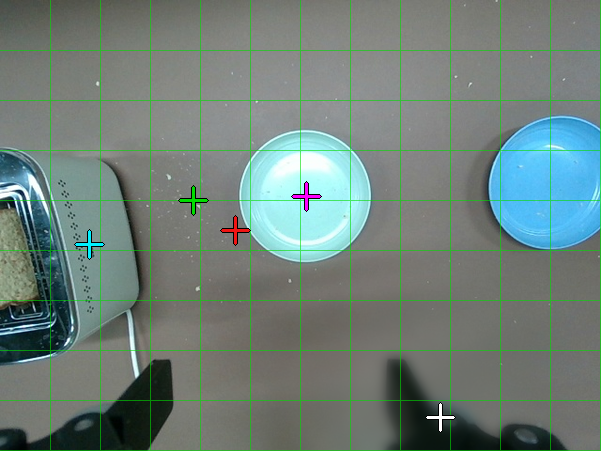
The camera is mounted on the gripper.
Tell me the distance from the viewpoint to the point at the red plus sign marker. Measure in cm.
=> 58.0 centimetres
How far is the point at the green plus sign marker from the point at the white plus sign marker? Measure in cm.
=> 52.6 centimetres
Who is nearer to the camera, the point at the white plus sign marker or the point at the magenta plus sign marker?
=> the point at the white plus sign marker
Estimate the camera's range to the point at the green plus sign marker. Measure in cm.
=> 57.5 centimetres
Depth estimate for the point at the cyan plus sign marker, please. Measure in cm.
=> 45.9 centimetres
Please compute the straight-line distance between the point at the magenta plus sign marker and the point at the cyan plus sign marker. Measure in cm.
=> 30.3 centimetres
